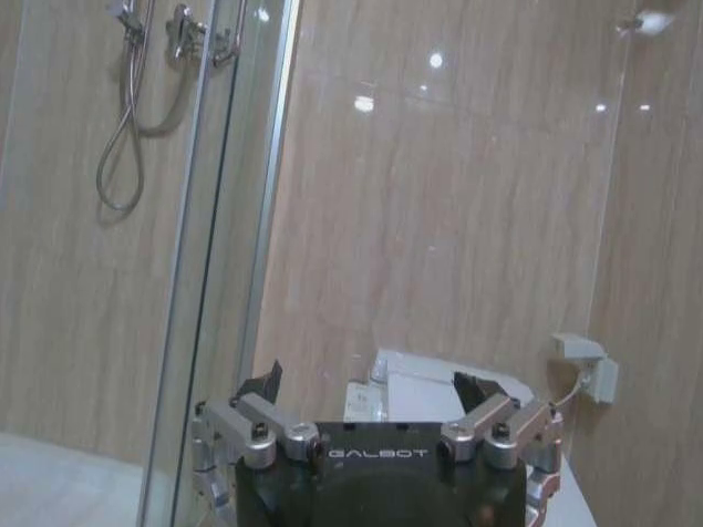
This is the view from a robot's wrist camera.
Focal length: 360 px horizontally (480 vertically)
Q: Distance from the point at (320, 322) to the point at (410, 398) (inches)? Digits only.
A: 16.1
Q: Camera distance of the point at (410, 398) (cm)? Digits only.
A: 80.0
